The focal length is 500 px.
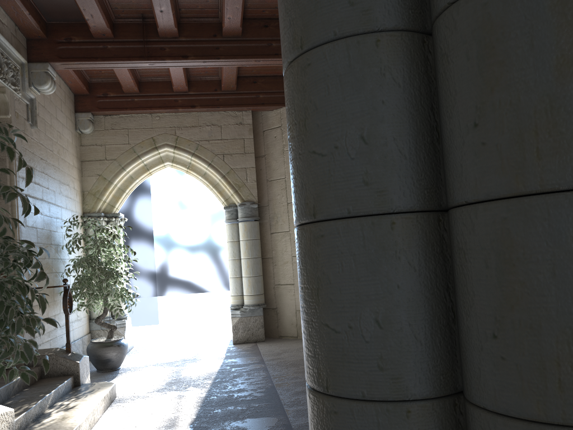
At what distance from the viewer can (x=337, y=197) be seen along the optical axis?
25.3 inches

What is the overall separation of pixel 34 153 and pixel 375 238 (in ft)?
15.1

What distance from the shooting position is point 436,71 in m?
0.62

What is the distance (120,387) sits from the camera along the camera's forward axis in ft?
14.2

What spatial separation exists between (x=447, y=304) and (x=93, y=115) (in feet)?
20.4

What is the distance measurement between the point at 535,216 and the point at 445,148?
0.15m

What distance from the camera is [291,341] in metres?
6.08

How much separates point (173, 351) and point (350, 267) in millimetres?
5662

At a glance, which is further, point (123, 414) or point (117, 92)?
point (117, 92)

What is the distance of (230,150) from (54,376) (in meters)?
3.41

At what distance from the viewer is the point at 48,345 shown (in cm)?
452

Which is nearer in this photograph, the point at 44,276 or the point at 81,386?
the point at 44,276

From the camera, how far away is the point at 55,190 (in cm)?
501

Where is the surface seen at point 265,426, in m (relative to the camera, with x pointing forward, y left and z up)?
(3.03, 0.13, -1.15)

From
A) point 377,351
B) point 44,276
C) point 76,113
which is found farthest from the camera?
point 76,113

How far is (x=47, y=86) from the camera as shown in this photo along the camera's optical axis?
4.48 m

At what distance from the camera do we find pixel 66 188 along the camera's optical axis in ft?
17.6

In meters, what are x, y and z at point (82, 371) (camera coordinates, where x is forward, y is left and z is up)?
(4.07, 1.67, -1.09)

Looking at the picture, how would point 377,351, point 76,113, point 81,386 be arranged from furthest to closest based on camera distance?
point 76,113 > point 81,386 > point 377,351

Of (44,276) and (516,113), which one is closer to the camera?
(516,113)

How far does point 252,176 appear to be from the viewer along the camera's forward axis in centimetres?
631

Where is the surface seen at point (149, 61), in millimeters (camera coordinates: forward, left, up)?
(4624, 1276, 1643)

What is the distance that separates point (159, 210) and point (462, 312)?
25.4 ft
